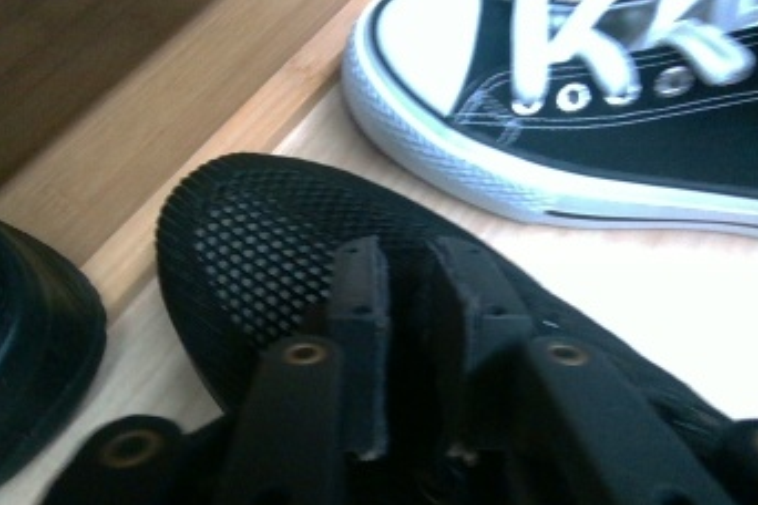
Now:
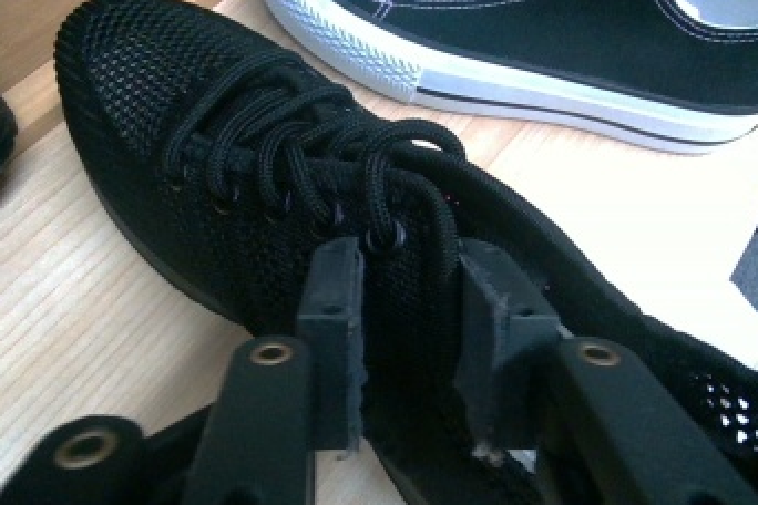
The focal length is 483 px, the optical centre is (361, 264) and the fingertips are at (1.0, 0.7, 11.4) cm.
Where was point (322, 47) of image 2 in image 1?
[432, 173]
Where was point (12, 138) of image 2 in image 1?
[104, 330]
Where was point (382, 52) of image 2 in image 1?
[511, 181]
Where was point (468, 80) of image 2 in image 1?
[610, 202]
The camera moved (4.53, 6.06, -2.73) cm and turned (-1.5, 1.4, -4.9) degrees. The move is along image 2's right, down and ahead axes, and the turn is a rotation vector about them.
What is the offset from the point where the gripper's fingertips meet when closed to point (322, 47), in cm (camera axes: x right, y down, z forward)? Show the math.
In image 1: (432, 173)
Lens distortion: small
Without the rotation = (432, 173) rotated by (1.5, -1.4, 4.9) degrees = (428, 166)
Shift in y = 166 - 47 = 119 px
Pixels from centre = 166 - 264 = -98 px
Depth = (focal length · move down - pixels from centre · move ahead) / shift = (483 · 6.06 - (-98) · (-2.73)) / 119 = (2926.98 - 267.54) / 119 = 2659.44 / 119 = 22.3 cm
Right of the camera = (x - centre x) · depth / focal length = (322 - 361) · 22.3 / 483 = -1.8 cm
Down from the camera = (y - centre y) · depth / focal length = (47 - 264) · 22.3 / 483 = -10.0 cm
From the fingertips = (right, down, depth) - fingertips = (-1.8, -10.0, 22.3) - (1.0, 0.7, 11.4) = (-2.8, -10.7, 10.9) cm
Between the fingers? no
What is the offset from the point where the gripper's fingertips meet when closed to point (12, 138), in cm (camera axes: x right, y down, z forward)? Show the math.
In image 1: (104, 330)
Lens distortion: small
Without the rotation = (104, 330) rotated by (1.5, -1.4, 4.9) degrees = (85, 295)
Shift in y = 295 - 138 = 157 px
Pixels from centre = 295 - 264 = 31 px
Depth = (focal length · move down - pixels from centre · move ahead) / shift = (483 · 6.06 - 31 · (-2.73)) / 157 = (2926.98 - (-84.63)) / 157 = 3011.61 / 157 = 19.2 cm
Right of the camera ≈ -14.1 cm
Down from the camera ≈ -5.1 cm
From the fingertips = (right, down, depth) - fingertips = (-14.1, -5.1, 19.2) - (1.0, 0.7, 11.4) = (-15.1, -5.8, 7.8) cm
Between the fingers? no
